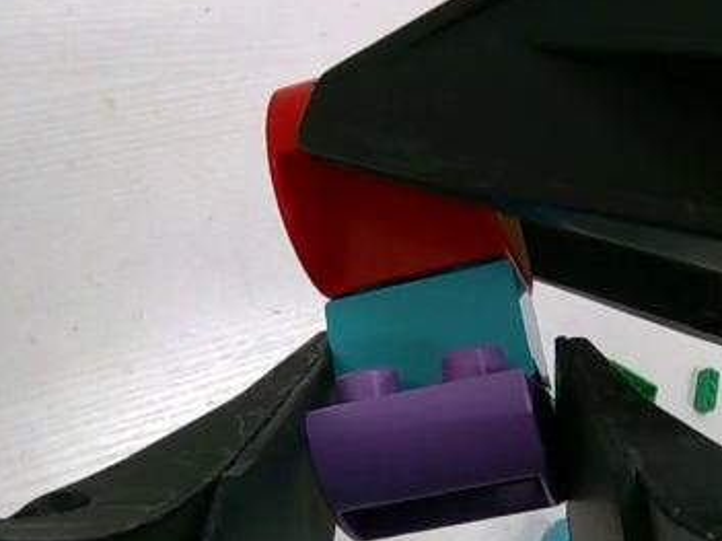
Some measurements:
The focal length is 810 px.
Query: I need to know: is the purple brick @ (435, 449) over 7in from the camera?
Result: nope
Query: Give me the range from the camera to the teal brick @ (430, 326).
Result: 5in
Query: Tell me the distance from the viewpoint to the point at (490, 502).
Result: 5in
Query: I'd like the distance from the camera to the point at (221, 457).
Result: 4in
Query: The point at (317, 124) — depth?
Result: 5in
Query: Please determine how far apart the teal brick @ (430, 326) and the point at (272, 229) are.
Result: 10in
